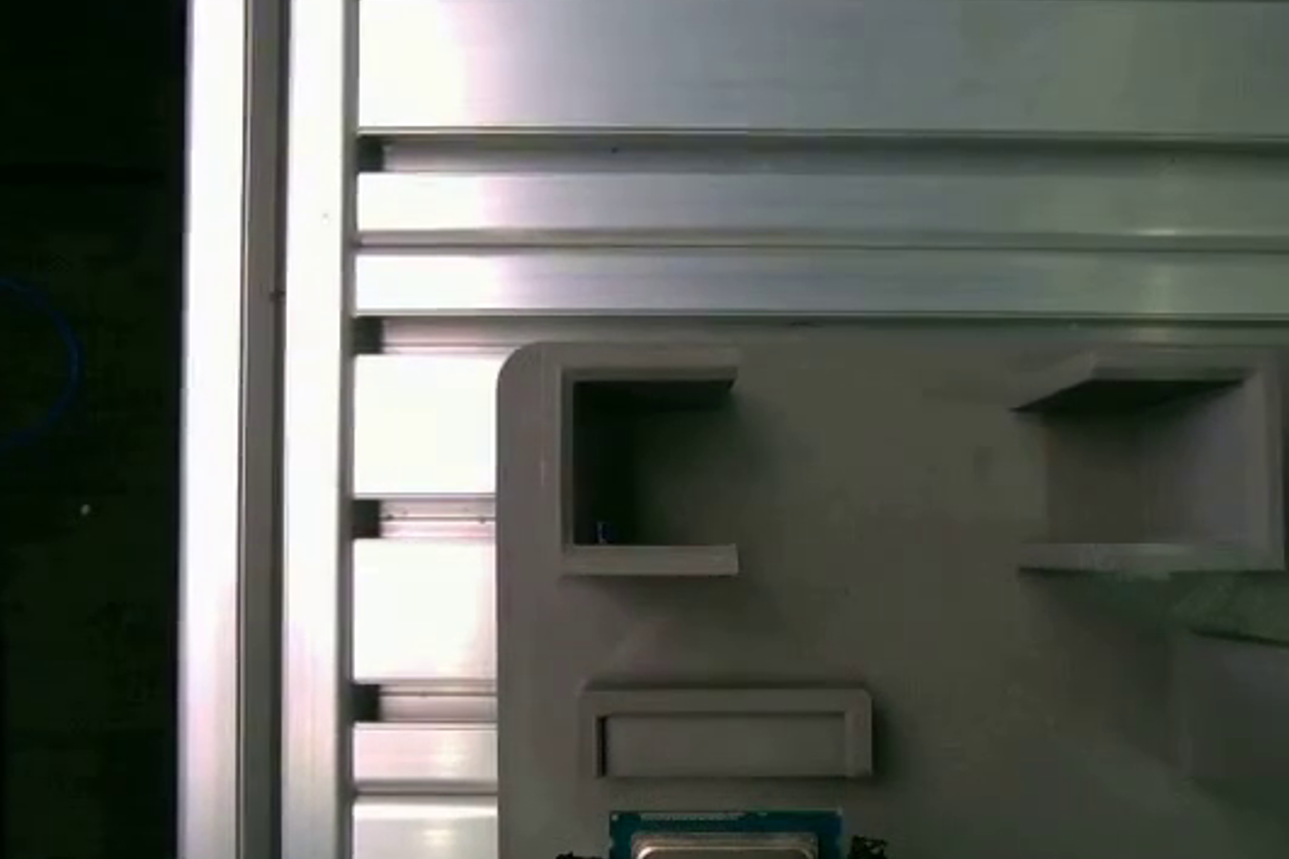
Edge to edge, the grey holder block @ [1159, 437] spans 4.6 centimetres.
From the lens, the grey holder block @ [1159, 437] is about 19.2 centimetres away.
